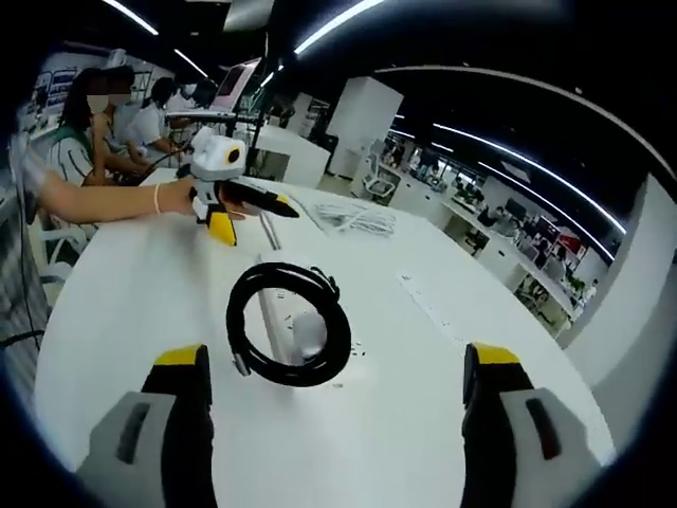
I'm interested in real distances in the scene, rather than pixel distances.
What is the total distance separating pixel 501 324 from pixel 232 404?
1.978 ft

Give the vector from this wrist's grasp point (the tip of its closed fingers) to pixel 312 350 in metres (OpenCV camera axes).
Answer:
(-0.030, 0.018, 0.027)

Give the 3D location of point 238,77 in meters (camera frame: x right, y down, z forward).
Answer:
(-0.399, -0.708, 0.629)

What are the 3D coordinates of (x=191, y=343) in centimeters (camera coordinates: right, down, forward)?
(-14.9, 9.3, 18.1)

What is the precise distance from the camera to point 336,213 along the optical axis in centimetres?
56.0

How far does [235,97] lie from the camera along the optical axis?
0.61m

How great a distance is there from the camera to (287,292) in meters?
0.27

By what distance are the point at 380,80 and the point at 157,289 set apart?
548.9 cm

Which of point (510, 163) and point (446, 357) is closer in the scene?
point (446, 357)

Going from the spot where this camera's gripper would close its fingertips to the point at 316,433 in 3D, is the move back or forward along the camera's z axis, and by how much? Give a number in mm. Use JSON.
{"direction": "forward", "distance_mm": 27}

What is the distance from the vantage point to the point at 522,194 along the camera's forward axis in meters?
3.79

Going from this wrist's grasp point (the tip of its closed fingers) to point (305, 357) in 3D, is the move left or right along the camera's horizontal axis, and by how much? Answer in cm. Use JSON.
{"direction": "left", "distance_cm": 3.6}

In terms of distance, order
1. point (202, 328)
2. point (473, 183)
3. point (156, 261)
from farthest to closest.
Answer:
point (473, 183), point (156, 261), point (202, 328)

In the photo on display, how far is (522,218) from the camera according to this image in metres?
3.69

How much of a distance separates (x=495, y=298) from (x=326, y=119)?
5663mm

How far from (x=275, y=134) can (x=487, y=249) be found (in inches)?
98.77

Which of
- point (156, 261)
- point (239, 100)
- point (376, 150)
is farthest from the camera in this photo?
point (376, 150)

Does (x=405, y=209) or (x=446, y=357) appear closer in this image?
(x=446, y=357)

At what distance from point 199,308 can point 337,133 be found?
201.49 inches

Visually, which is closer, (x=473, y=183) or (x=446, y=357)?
(x=446, y=357)

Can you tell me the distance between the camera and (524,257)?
189.8cm

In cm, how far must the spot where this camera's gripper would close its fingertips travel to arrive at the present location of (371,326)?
18.9

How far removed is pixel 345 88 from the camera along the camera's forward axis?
435.6 centimetres

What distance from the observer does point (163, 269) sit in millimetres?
238

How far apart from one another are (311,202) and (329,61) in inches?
198.26

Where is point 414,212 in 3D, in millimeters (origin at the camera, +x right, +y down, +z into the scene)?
(992, -525, 2734)

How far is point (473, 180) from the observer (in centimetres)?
470.8
